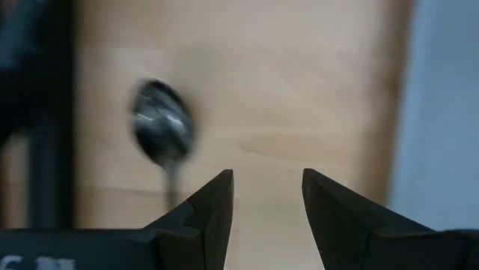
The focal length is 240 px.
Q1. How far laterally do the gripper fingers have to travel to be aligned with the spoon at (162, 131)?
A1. Left 58 millimeters.

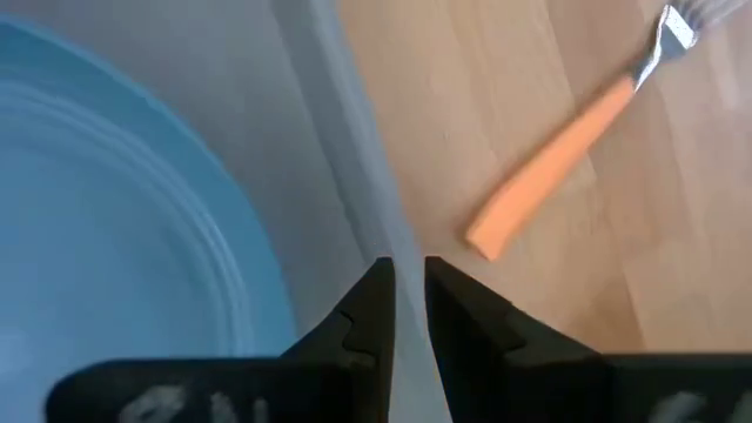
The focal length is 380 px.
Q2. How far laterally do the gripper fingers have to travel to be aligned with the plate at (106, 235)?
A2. Left 128 millimeters.

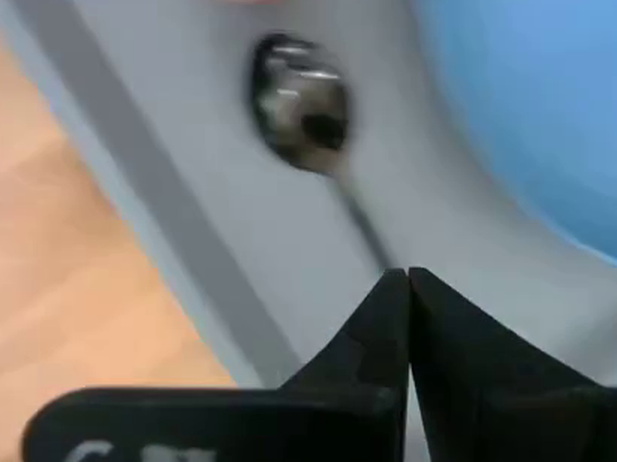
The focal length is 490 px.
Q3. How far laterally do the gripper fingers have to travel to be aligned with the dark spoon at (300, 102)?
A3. Left 31 millimeters.

